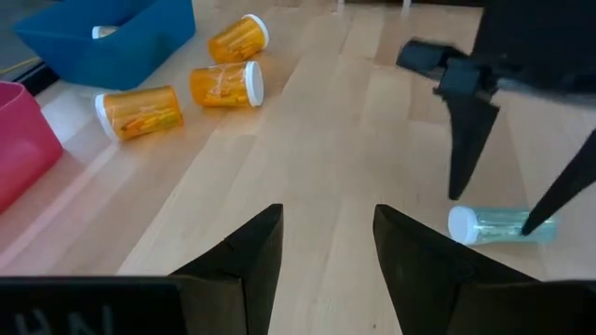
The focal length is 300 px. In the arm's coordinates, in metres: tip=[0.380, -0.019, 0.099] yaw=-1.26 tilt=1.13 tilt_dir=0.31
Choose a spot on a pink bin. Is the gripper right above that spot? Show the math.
Pink bin: at (30, 143)
Spot straight below the gripper: (317, 325)
Offset right in the picture ≈ -0.246 m
Offset up in the picture ≈ 0.137 m
Picture right, in the arm's axes = (cos(yaw), sin(yaw)) = (cos(-1.26), sin(-1.26)) = (0.306, -0.952)
Picture up, in the arm's axes = (-sin(yaw), cos(yaw)) = (0.952, 0.306)
Move = offset right × picture right + offset up × picture up = -0.246 × (0.306, -0.952) + 0.137 × (0.952, 0.306) = (0.055, 0.276) m
New position = tip + move = (0.380, -0.019) + (0.055, 0.276) = (0.435, 0.257) m
Length of the move = √(0.055² + 0.276²) = 0.281 m
Lined up (within 0.02 m)? 0.281 ≥ 0.02, so no
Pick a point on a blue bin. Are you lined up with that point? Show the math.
Blue bin: at (110, 61)
Spot straight below the gripper: (317, 325)
Offset right in the picture ≈ -0.222 m
Offset up in the picture ≈ 0.258 m
Picture right, in the arm's axes = (cos(yaw), sin(yaw)) = (cos(-1.26), sin(-1.26)) = (0.306, -0.952)
Picture up, in the arm's axes = (-sin(yaw), cos(yaw)) = (0.952, 0.306)
Move = offset right × picture right + offset up × picture up = -0.222 × (0.306, -0.952) + 0.258 × (0.952, 0.306) = (0.178, 0.290) m
New position = tip + move = (0.380, -0.019) + (0.178, 0.290) = (0.558, 0.271) m
Length of the move = √(0.178² + 0.290²) = 0.340 m
Lined up (within 0.02 m)? 0.340 ≥ 0.02, so no
